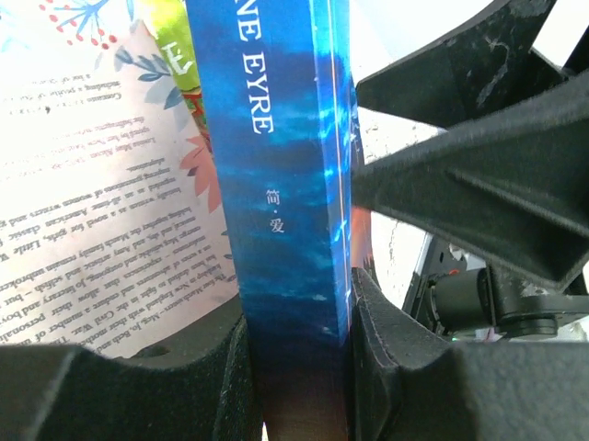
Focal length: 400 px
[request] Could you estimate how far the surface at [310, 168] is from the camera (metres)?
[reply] The depth is 0.074 metres.
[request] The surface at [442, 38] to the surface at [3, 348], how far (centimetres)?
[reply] About 21.2 centimetres, straight-line.
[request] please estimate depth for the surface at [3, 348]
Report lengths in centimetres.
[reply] Looks like 3.6 centimetres.
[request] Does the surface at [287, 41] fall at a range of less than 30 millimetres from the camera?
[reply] No
